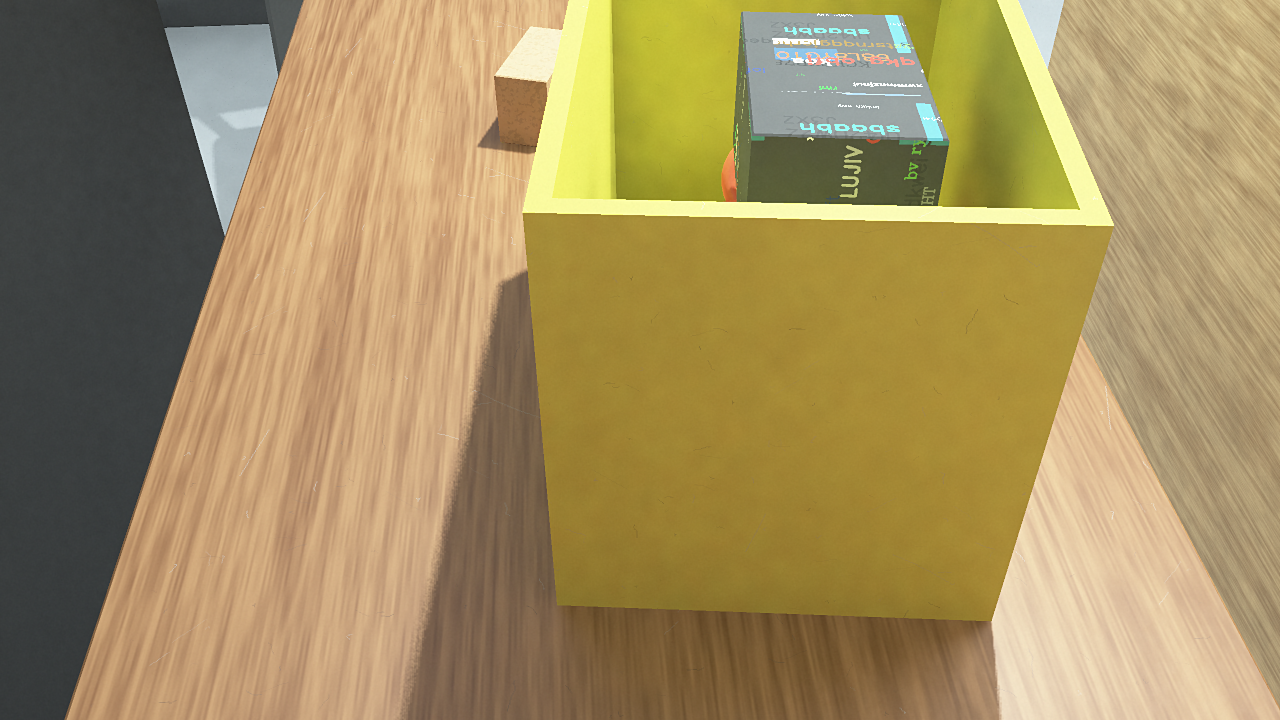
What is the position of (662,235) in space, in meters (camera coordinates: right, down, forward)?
(0.008, -0.043, 0.413)

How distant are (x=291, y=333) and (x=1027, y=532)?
1.396ft

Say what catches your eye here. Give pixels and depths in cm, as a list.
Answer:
- box (526, 86): 82.6 cm

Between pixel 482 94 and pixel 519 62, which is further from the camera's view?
pixel 482 94

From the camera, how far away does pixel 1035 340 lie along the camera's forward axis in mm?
435

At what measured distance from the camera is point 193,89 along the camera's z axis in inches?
97.12

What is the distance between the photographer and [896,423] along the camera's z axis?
0.467 meters

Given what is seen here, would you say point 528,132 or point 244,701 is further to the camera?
point 528,132

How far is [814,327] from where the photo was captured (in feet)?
1.433

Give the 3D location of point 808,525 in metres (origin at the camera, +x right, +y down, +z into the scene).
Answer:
(0.072, 0.071, 0.509)

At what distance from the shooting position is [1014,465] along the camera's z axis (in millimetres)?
479

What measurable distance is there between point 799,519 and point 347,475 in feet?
0.807

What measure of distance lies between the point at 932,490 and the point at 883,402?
55 millimetres

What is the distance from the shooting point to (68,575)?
3.336 ft

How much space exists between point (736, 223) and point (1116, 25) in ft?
3.300

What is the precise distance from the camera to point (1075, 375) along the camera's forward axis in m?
0.671

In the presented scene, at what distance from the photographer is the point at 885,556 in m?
0.520

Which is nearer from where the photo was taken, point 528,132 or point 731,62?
point 731,62
